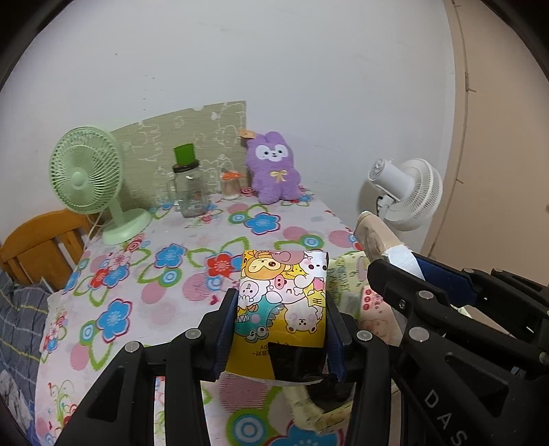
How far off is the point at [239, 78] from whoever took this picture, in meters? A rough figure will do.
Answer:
0.46 m.
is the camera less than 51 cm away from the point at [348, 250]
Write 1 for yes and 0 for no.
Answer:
1
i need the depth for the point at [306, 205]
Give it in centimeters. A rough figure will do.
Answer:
54 cm.
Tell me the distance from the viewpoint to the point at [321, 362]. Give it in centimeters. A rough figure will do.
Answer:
9 cm.
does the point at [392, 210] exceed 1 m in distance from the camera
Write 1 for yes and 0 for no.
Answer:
0
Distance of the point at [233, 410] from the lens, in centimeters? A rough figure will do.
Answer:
17 cm.
